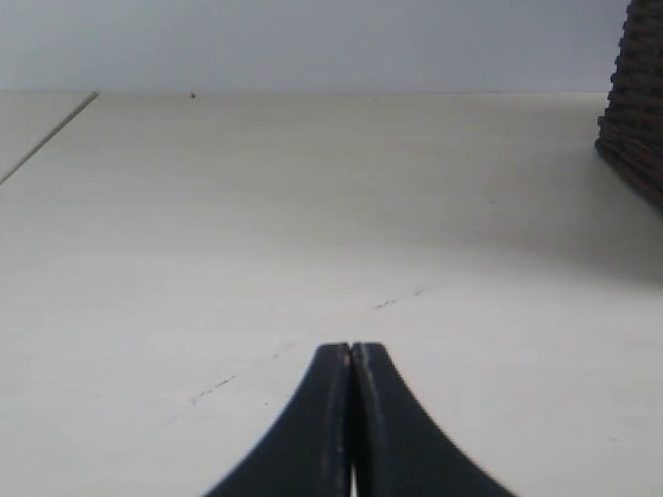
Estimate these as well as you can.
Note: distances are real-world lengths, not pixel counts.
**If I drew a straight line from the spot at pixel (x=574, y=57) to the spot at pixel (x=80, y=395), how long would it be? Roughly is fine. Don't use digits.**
Fifty-seven centimetres.

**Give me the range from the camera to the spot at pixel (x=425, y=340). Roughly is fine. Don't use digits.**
Thirty-five centimetres.

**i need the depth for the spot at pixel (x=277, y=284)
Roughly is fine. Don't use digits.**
Forty centimetres.

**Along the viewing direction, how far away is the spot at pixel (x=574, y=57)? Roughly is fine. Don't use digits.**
Sixty-two centimetres.

